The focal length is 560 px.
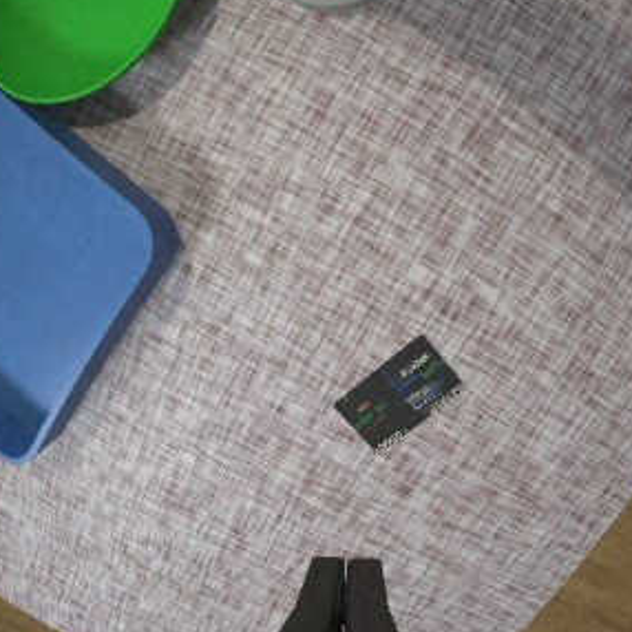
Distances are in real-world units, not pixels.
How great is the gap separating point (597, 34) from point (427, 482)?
368mm

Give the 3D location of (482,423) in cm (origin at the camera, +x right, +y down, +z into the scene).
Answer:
(12.6, 8.0, 40.4)

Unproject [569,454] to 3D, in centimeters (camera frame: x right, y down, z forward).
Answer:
(19.9, 10.7, 40.1)

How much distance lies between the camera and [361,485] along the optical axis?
42.5cm

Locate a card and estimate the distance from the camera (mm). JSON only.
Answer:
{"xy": [401, 394], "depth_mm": 406}

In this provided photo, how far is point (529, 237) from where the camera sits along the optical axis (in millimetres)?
373

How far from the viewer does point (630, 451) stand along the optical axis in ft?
1.294

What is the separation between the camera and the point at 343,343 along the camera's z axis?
40.4cm

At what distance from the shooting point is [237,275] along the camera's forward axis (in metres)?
0.403

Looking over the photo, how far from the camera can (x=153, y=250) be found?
358 mm

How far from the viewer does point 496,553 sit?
426 mm

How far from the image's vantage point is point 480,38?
350mm
